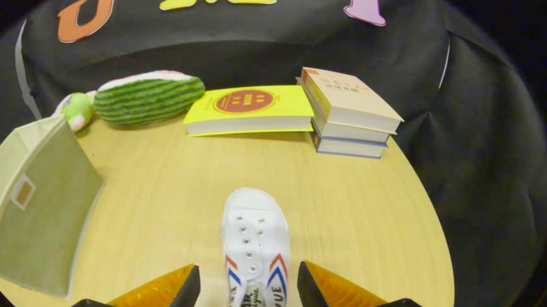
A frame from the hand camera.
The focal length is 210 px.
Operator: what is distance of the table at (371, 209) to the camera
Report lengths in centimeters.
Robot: The z-distance from the camera to the table at (371, 209) is 31.6 cm.
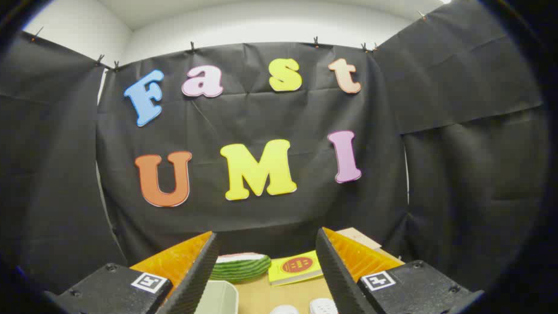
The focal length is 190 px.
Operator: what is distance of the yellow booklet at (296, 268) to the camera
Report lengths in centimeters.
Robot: The z-distance from the camera to the yellow booklet at (296, 268) is 66.9 cm.
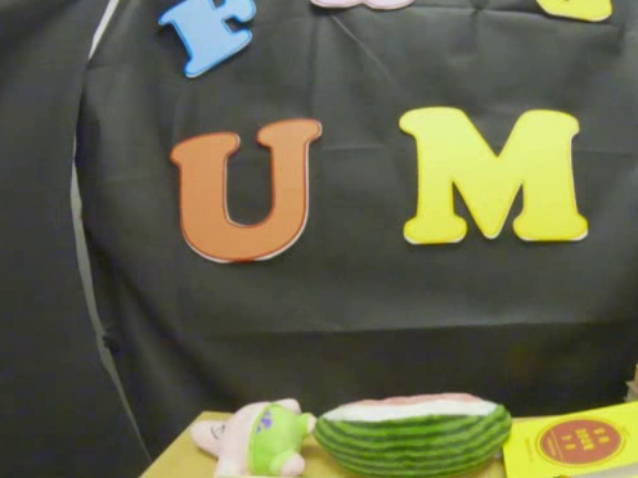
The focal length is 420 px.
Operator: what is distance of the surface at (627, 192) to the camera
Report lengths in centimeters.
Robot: The z-distance from the camera to the surface at (627, 192) is 64.6 cm.
